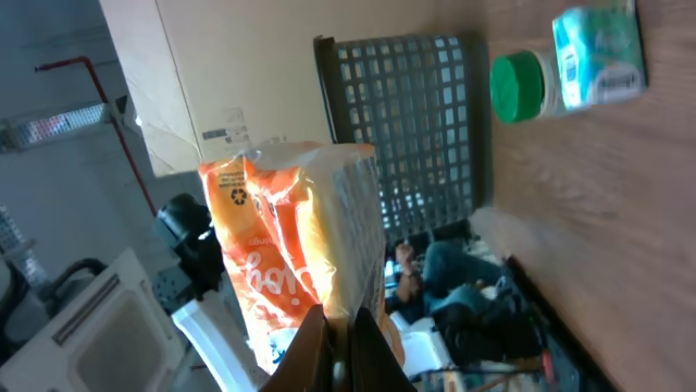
In camera coordinates, the silver duct seen at column 54, row 129 has a depth of 3.14 m.
The distance between the lens and the grey wall seen at column 54, row 33 is 2.94 m.
distance from the spot at column 74, row 149 to the thin red pipe seen at column 71, row 61 is roughly 0.77 m
In this image, the depth of the thin red pipe seen at column 71, row 61 is roughly 3.00 m.
Measured from the camera, the spot at column 251, row 133 is 1.03 m away.
